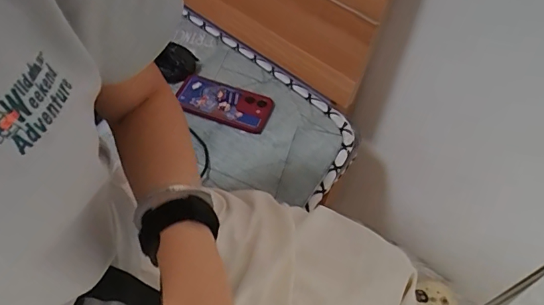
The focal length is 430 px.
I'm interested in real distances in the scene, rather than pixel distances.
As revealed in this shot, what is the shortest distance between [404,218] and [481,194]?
0.210 m

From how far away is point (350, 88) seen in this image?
707mm

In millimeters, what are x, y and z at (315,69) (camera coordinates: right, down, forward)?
(73, -140, 725)

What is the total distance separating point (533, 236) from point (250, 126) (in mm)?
582

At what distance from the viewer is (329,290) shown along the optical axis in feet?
1.768

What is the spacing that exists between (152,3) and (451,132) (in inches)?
22.11

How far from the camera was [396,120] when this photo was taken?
2.499ft

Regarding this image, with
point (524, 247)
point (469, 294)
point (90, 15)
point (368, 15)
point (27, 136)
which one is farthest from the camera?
point (469, 294)

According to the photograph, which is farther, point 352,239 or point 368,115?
point 368,115

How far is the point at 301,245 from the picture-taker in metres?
0.519

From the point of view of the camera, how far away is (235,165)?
684mm

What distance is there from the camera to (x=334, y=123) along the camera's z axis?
73.1 cm

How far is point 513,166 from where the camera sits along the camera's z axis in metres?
0.706

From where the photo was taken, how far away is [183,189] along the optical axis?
32.7 cm

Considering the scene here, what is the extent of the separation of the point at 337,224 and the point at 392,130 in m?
0.280

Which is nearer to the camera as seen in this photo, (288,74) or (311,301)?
(311,301)

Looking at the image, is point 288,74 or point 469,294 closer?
point 288,74

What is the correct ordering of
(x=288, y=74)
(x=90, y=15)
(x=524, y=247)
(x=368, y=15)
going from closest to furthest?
(x=90, y=15), (x=368, y=15), (x=288, y=74), (x=524, y=247)

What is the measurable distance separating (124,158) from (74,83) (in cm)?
13.9

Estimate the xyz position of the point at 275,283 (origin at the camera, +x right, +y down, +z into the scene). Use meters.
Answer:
(0.004, 0.157, 0.518)

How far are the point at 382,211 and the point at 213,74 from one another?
0.513m

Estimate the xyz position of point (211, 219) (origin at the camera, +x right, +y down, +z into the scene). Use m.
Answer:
(-0.047, 0.052, 0.333)

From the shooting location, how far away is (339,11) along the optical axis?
2.090 ft
